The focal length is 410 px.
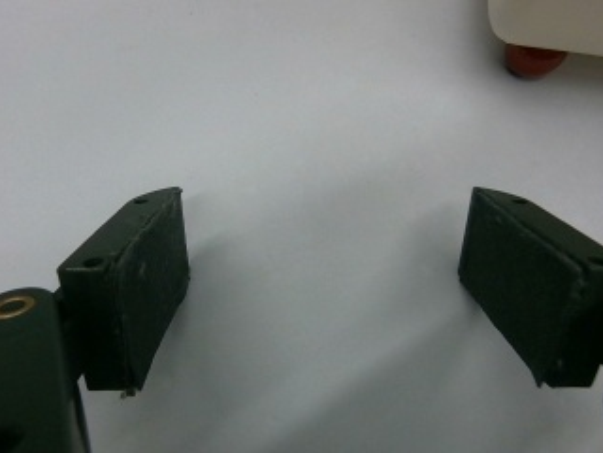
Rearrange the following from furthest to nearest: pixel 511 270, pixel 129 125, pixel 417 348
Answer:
pixel 129 125 > pixel 417 348 > pixel 511 270

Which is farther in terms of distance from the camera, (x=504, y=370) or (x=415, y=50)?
(x=415, y=50)

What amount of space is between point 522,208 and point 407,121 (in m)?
0.053

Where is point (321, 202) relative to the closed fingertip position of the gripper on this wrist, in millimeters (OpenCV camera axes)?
(-3, -9, 5)

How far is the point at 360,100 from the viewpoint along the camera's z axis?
131 mm

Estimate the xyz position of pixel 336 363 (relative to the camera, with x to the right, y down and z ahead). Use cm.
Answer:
(0.9, 3.3, 10.0)

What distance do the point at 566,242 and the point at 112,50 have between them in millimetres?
142

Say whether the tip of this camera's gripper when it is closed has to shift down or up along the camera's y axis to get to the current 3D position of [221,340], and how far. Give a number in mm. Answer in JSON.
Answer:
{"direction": "down", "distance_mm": 26}

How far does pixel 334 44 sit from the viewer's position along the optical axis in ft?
0.459

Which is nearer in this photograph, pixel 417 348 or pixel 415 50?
pixel 417 348

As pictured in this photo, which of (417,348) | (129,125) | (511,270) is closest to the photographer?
(511,270)

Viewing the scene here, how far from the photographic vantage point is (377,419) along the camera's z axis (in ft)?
0.311

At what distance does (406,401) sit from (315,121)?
0.271ft

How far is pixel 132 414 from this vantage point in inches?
3.72

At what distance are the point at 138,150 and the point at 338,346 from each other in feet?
0.265

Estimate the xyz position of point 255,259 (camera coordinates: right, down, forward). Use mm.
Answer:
(-12, 9, 110)

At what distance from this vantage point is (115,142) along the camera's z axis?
123mm

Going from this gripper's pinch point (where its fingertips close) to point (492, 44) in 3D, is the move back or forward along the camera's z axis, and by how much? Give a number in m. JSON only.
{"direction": "forward", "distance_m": 0.030}

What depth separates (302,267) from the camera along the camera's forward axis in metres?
0.109

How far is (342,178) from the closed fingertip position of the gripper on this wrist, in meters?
0.018

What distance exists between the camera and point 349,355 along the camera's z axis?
0.101 m

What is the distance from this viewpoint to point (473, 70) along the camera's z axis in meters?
0.137

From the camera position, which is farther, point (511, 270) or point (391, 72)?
point (391, 72)

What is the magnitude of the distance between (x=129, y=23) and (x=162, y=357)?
0.374 ft

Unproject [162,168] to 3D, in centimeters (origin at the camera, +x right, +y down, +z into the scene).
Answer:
(-4.1, -1.7, 12.0)

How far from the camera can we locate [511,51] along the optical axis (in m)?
0.128

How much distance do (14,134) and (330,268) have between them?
0.340ft
